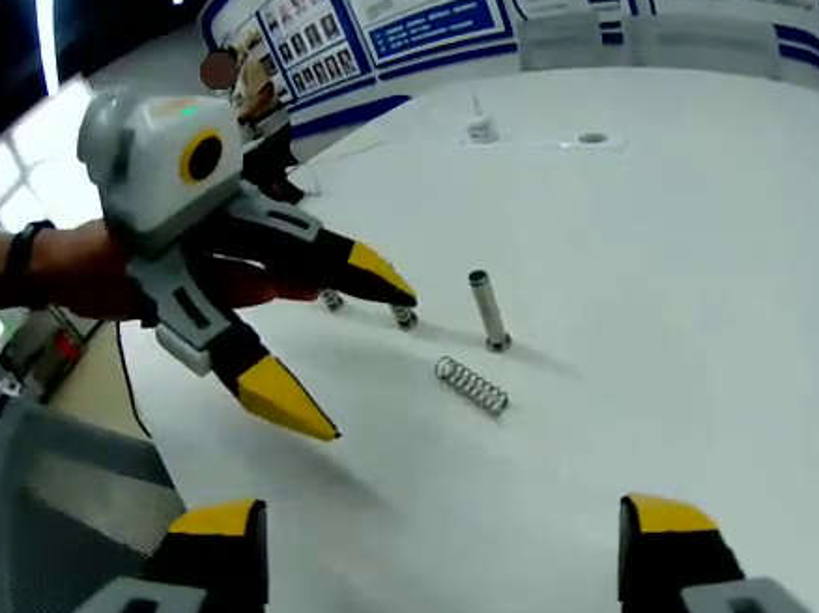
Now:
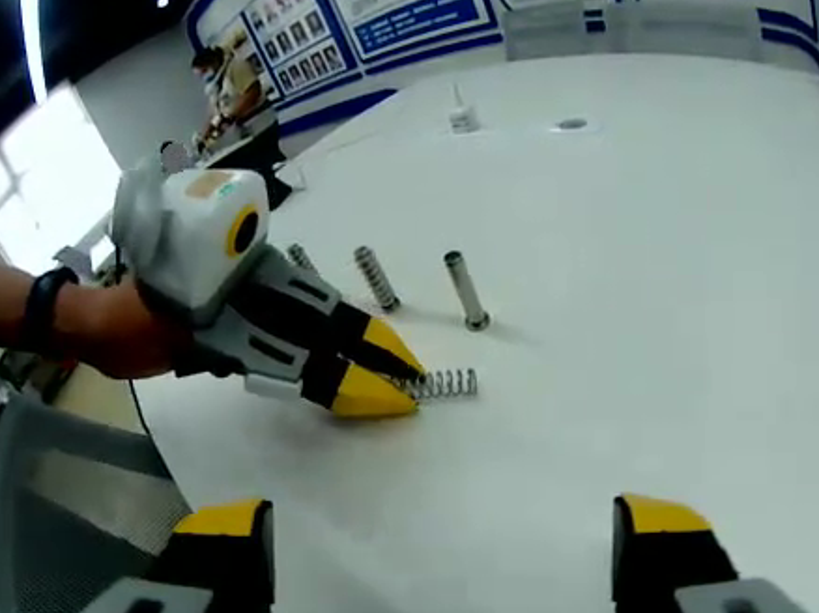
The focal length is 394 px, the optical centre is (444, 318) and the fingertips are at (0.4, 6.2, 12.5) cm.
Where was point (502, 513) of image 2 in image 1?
[519, 530]
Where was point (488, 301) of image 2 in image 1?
[510, 322]
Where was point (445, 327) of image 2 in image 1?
[467, 347]
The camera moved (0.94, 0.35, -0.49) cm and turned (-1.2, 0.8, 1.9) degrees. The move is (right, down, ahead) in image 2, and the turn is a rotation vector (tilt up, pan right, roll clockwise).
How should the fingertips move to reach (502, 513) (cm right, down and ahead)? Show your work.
Same point in image 1: (519, 530)
Lens distortion: too large to triangulate
Depth by eye: about 17.2 cm
Right of the camera: about 2.8 cm
Down from the camera: about 9.4 cm
Offset = (right, down, depth) - fingertips = (2.8, 9.4, 17.2) - (0.4, 6.2, 12.5) = (2.4, 3.2, 4.7) cm
If I closed now, would that point be between the fingertips? no
